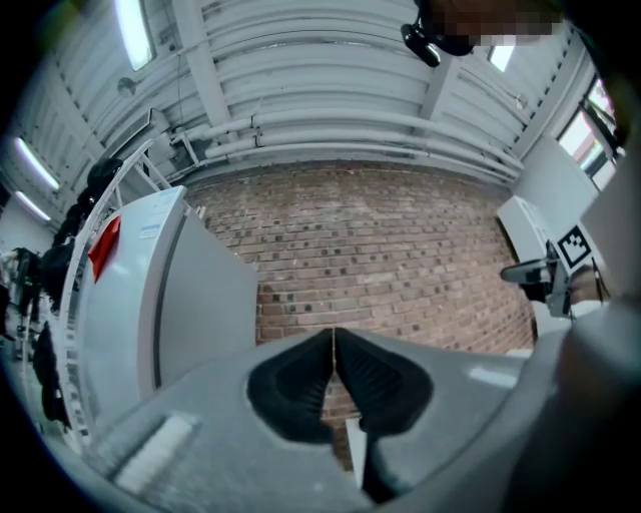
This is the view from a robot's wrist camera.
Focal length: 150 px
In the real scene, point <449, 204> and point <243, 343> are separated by 64.1 inches, point to point.
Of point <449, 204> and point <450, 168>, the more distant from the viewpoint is point <450, 168>.
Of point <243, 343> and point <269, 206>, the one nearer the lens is point <243, 343>.
